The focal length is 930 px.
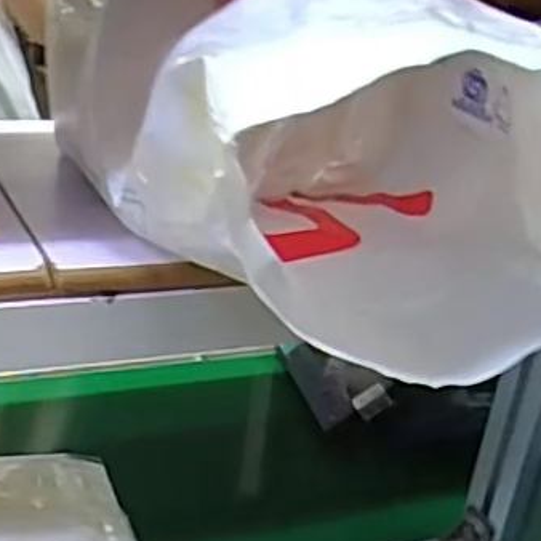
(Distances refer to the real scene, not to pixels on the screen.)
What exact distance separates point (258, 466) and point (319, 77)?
722 mm

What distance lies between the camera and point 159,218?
17.74 inches

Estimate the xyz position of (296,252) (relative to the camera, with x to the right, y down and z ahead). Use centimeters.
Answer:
(1.5, -1.0, 54.4)

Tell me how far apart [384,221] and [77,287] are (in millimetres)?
213

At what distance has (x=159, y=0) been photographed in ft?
1.66

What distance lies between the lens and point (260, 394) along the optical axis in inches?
39.22

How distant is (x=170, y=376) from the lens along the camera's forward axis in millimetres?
897

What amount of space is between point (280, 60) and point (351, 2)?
0.216 ft

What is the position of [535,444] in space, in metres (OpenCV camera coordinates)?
(0.175, 0.115, 0.616)

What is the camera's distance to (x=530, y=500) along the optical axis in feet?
2.08

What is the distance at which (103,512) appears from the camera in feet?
1.98

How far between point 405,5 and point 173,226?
0.14m

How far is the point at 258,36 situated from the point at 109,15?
14.8 cm

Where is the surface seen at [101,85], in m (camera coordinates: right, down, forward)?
(-0.091, -0.098, 0.503)

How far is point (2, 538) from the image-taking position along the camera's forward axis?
547 millimetres

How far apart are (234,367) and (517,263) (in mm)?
420

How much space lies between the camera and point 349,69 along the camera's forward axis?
0.35 meters

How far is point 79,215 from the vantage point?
2.021ft
